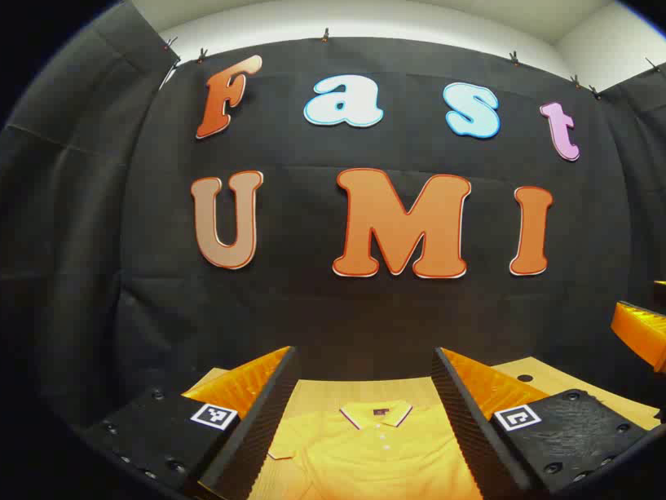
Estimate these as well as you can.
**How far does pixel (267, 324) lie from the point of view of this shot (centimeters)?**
71.0 cm

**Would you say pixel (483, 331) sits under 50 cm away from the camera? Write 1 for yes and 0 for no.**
0

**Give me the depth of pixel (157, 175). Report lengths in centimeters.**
70.5 cm

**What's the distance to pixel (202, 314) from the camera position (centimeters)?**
72.0 cm

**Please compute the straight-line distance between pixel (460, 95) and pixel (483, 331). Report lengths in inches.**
32.2 in

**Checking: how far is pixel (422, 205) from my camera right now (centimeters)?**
64.8 cm

